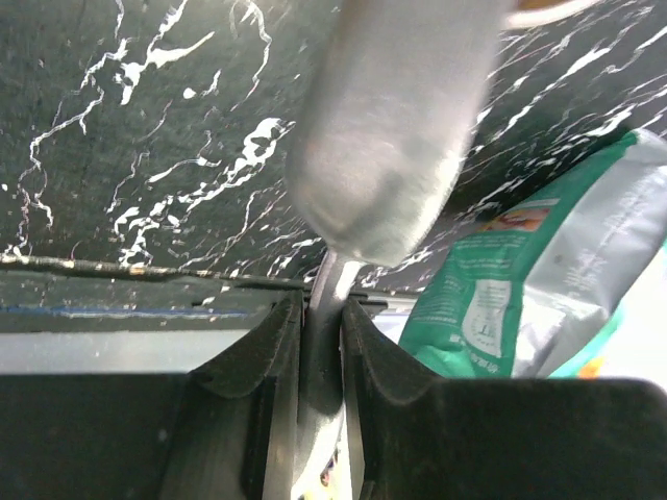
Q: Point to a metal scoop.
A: (391, 135)
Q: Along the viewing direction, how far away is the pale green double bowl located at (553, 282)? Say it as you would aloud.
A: pale green double bowl not visible
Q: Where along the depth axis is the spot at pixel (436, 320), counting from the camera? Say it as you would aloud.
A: thirty-eight centimetres
